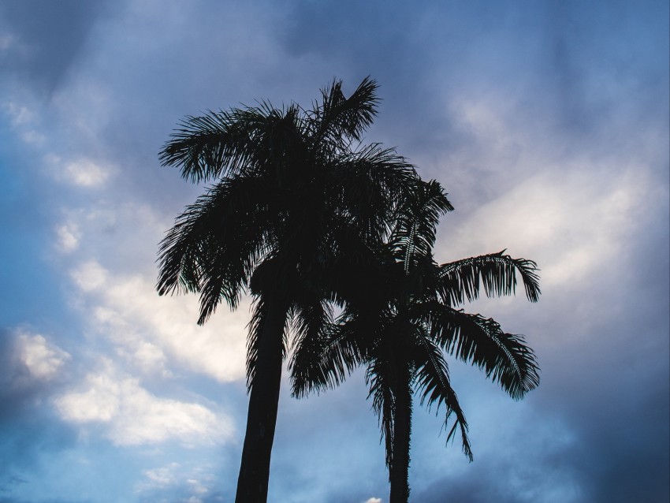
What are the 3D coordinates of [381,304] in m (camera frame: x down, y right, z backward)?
(1.28, 1.11, -13.94)

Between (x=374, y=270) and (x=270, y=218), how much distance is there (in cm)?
261

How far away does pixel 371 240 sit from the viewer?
40.1ft

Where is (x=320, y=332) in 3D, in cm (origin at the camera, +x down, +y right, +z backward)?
(190, -34, -1369)

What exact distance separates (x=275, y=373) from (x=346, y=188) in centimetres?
381

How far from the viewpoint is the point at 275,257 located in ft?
39.6

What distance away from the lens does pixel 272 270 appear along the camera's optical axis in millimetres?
11664

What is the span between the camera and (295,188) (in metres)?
12.2

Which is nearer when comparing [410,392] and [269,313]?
[269,313]

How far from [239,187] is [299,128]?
1982 mm

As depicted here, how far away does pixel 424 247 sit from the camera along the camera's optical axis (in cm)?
1494

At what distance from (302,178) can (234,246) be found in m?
2.04

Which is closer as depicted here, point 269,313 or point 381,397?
point 269,313

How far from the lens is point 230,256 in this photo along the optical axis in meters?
12.4

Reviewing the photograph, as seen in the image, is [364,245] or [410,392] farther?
[410,392]

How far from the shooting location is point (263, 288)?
38.5 ft

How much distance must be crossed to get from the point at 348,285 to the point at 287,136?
356 cm

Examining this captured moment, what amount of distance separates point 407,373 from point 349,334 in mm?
1753

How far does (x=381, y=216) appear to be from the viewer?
38.7ft

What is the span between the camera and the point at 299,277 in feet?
38.6

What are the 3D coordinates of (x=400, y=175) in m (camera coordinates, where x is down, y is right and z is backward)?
(-1.58, 1.37, -12.05)
